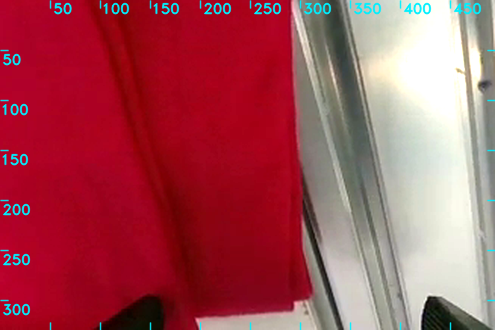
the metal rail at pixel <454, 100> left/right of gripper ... right
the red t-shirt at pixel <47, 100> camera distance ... 121 millimetres
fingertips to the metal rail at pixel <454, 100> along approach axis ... 27 millimetres
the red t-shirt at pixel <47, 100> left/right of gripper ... left
